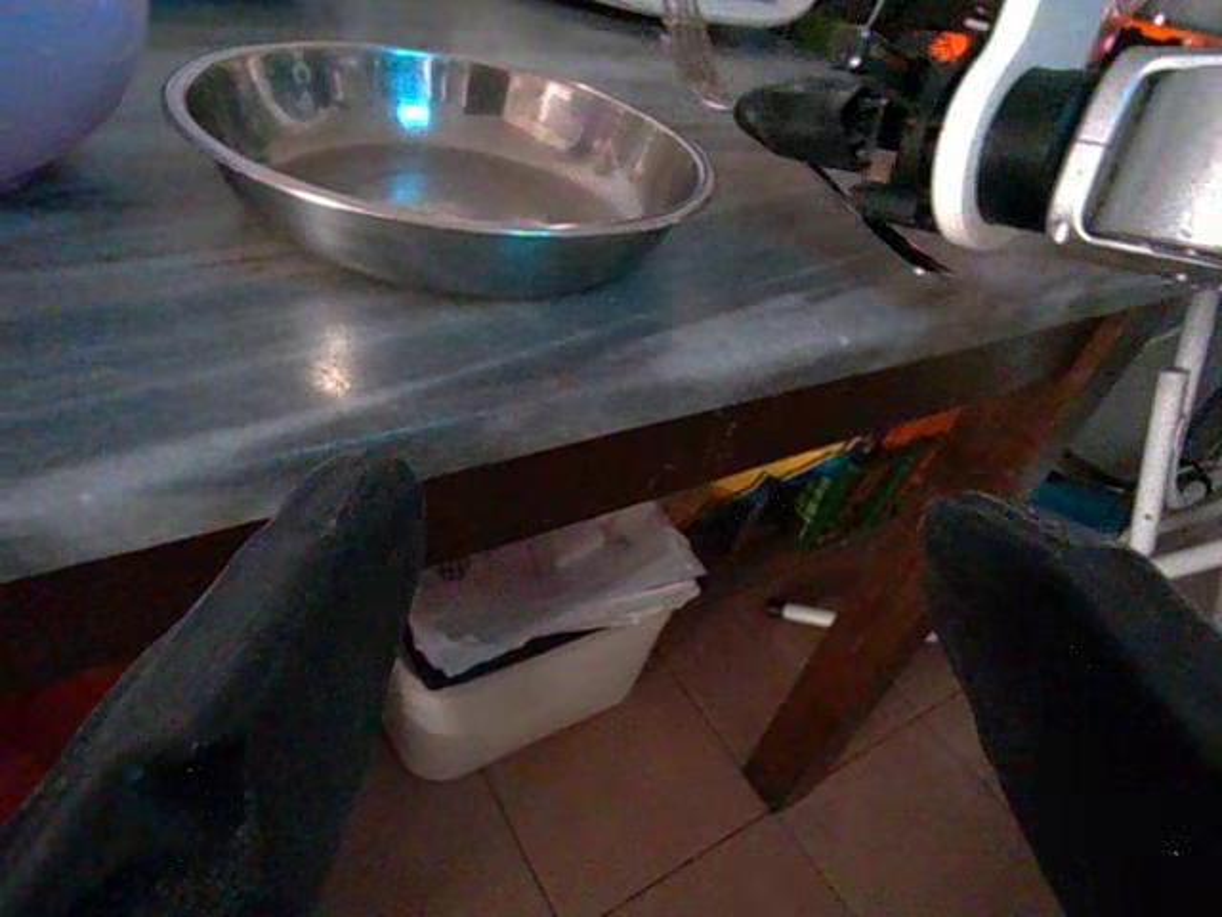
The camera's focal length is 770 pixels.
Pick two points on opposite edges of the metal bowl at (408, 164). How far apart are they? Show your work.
Real size ≈ 13.8 cm
Edges: (173, 120), (685, 217)
Apparent size = √((685 − 173)² + (217 − 120)²) = 521 px
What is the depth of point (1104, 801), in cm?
6.8
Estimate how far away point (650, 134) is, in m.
0.28
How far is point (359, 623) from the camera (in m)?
0.08
